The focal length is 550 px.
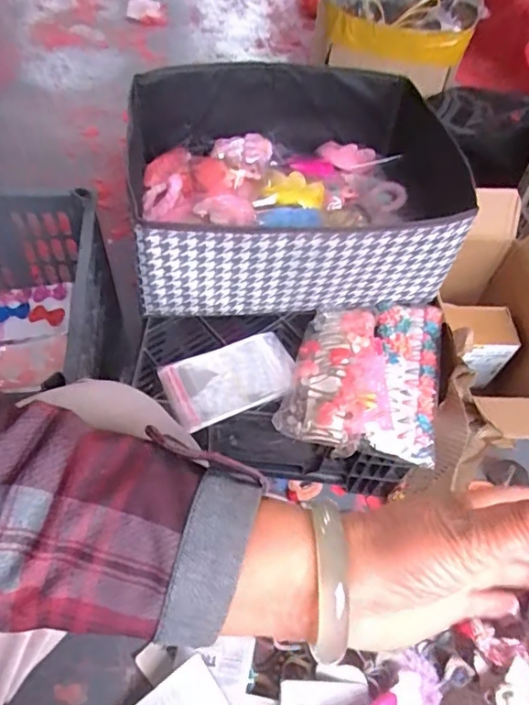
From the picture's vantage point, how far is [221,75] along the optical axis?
0.790 metres

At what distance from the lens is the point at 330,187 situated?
0.806 m

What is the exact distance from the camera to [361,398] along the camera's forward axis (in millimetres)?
675

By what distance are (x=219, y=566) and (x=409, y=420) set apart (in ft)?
1.570

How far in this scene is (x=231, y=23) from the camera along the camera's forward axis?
1569 mm

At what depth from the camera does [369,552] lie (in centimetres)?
25.0

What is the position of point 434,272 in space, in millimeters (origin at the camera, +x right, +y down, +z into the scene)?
(222, -105, 725)

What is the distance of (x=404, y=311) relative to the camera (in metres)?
0.766

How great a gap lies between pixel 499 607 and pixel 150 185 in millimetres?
678

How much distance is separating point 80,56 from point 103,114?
39.9 centimetres

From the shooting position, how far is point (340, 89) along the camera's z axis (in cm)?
88.1

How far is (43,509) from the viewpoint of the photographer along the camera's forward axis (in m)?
0.255

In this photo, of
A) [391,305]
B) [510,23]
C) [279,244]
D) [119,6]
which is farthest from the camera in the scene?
[119,6]

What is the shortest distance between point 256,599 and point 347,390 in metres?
0.416

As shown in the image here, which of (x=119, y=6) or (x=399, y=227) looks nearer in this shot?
(x=399, y=227)

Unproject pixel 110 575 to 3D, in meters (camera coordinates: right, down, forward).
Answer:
(-0.069, 0.099, 0.247)

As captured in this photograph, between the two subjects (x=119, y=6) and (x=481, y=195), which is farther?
(x=119, y=6)

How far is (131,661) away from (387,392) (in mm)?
467

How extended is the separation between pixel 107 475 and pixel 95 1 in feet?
5.542

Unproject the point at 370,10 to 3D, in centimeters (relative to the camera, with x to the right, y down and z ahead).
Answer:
(20.9, -67.5, 109.4)

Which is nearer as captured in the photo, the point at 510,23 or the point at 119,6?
the point at 510,23

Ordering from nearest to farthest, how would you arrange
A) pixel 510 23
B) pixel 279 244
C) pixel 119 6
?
pixel 279 244 → pixel 510 23 → pixel 119 6

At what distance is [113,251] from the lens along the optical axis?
1.154 meters
